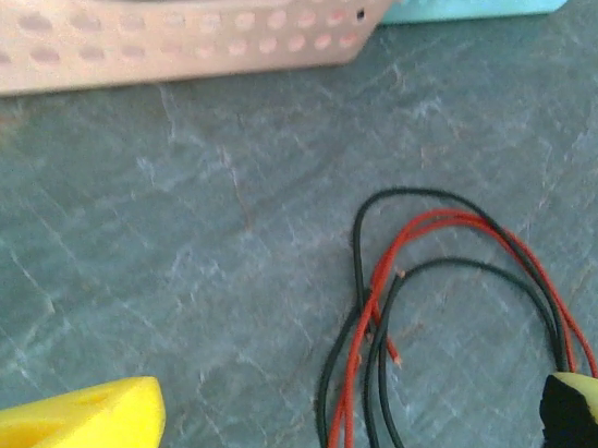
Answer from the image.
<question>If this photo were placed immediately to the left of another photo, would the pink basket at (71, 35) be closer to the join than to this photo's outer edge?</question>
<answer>no</answer>
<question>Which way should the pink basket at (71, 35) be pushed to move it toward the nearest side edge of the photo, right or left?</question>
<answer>left</answer>
